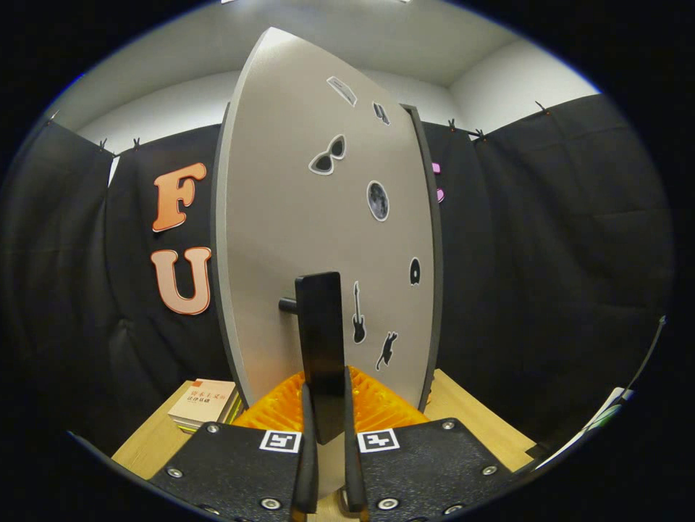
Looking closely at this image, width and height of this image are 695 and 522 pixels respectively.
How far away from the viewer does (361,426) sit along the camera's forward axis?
0.248ft

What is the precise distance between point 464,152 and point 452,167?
133mm

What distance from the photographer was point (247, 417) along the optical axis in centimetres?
7.6

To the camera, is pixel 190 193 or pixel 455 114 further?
pixel 455 114

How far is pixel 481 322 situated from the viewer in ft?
2.830

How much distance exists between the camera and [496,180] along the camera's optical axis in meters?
0.851

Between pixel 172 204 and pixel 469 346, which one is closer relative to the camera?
pixel 172 204

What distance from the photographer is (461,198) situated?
853 millimetres

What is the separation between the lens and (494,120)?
847 mm

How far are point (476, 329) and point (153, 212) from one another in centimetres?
141.6

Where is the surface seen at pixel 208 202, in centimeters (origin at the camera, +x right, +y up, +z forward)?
(-46.7, 23.5, 68.9)

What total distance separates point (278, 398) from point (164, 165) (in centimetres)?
105.6

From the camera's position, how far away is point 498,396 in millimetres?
802

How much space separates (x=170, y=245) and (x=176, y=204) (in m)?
0.173

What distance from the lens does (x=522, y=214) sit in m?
0.774

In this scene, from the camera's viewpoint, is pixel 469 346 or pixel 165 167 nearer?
pixel 165 167

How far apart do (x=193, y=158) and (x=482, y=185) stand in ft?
3.880

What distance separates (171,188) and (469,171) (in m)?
1.205

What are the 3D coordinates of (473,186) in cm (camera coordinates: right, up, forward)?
(53.6, 36.2, 85.7)

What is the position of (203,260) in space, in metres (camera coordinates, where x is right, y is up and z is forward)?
(-0.475, 0.006, 0.681)

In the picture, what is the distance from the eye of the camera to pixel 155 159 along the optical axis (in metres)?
0.670
